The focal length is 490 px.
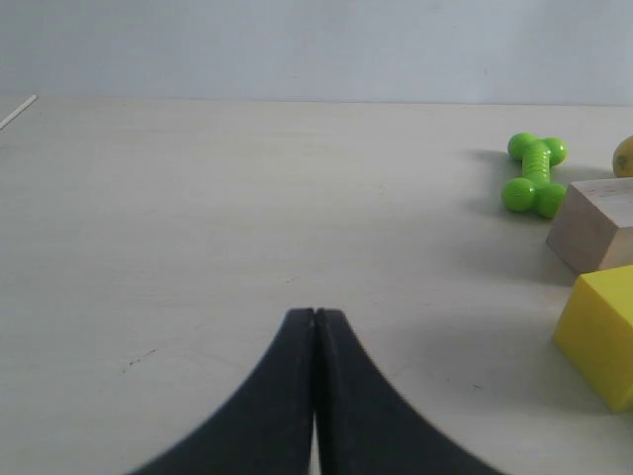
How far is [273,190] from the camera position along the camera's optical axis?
48.5cm

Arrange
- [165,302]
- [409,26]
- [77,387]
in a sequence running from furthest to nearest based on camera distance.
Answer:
[409,26] > [165,302] > [77,387]

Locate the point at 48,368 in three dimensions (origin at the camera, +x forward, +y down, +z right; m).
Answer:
(0.316, 0.098, -0.171)

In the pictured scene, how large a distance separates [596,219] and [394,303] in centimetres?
15.7

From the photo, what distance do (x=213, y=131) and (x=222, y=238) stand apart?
0.703 ft

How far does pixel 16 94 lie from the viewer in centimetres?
67.3

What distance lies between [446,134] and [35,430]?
0.500 m

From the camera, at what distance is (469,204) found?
0.464 metres

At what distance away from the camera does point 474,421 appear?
28.0 centimetres

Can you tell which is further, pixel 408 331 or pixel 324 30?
pixel 324 30

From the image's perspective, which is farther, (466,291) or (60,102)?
(60,102)

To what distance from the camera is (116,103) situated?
65.7 centimetres

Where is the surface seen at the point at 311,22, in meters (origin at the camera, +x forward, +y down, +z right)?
(0.618, -0.244, -0.005)

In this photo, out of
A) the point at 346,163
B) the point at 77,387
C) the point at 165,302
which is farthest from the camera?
the point at 346,163

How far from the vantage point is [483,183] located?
49.7 cm

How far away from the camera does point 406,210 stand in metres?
0.456

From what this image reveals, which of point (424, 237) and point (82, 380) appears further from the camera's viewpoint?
point (424, 237)

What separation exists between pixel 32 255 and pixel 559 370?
1.321 ft

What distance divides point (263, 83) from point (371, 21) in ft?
0.528

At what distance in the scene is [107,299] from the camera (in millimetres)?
366

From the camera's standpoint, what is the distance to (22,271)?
1.278 feet

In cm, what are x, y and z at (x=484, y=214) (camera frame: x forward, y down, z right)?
(45.2, -0.1, 15.7)

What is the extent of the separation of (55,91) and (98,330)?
0.461m
